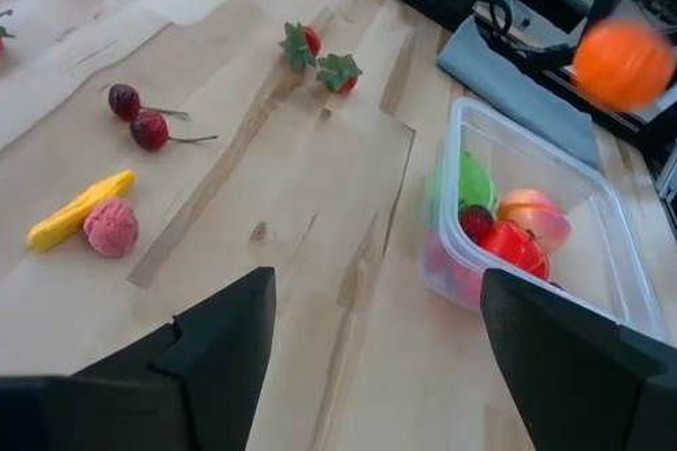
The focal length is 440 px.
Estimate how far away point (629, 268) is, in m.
0.32
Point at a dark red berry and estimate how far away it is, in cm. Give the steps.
Position in the image: (125, 103)
Edge pixels: (124, 84), (124, 119)
Size in pixels = 119 − 84 = 35 px
Real size ≈ 2.2 cm
Depth = focal length × real size ÷ size in pixels = 440 × 2.2 ÷ 35 = 27.7 cm
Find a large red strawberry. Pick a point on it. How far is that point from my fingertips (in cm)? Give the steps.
Where the fingertips would meet: pixel (381, 287), depth ≈ 11.0 cm
Large red strawberry: pixel (301, 43), depth ≈ 38.8 cm
Forward = object depth − fingertip depth = 38.8 − 11.0 = 27.8 cm
Right of the fingertips ≈ -4.4 cm
Down from the fingertips ≈ -16.6 cm
Straight-line distance = √(forward² + right² + down²) = √(27.8² + (-4.4)² + (-16.6)²) = 32.7 cm
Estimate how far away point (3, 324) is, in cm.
19.0
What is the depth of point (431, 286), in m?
0.31
